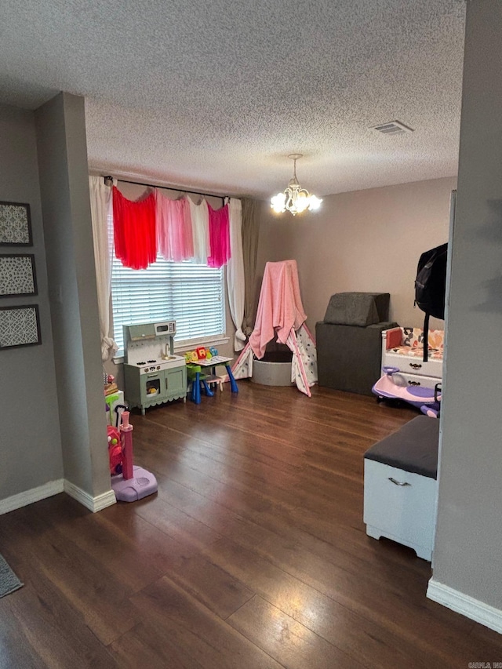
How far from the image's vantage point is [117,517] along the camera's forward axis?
249 centimetres

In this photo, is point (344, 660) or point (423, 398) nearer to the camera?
point (344, 660)

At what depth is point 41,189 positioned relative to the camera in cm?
254

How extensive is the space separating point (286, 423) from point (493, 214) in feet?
9.35

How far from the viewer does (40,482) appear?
2.71 metres

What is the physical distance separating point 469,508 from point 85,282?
224cm

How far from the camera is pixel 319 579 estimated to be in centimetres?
196

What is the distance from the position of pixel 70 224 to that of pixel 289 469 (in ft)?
7.19

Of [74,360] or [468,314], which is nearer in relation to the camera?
[468,314]

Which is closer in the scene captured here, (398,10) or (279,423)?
(398,10)

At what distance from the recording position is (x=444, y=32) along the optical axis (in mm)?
1745

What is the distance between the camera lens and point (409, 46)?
6.07 feet

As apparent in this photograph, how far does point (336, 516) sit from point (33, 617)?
5.26 ft

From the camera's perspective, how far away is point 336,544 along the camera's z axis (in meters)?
2.21

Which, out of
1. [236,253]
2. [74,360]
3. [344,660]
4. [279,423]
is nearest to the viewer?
[344,660]

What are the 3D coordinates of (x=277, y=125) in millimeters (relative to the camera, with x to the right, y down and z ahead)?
(180, -1426, 2828)

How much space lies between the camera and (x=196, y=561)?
210cm

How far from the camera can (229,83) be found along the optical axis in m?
2.17

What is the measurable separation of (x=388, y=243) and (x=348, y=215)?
0.66 meters

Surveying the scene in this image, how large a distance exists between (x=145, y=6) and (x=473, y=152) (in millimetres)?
1322

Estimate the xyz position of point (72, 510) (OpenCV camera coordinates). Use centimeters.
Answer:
(-111, 109, 258)

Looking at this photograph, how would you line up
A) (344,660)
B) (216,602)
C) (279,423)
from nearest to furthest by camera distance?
1. (344,660)
2. (216,602)
3. (279,423)

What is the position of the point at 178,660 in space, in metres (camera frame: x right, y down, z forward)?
(-0.27, 1.23, 1.56)
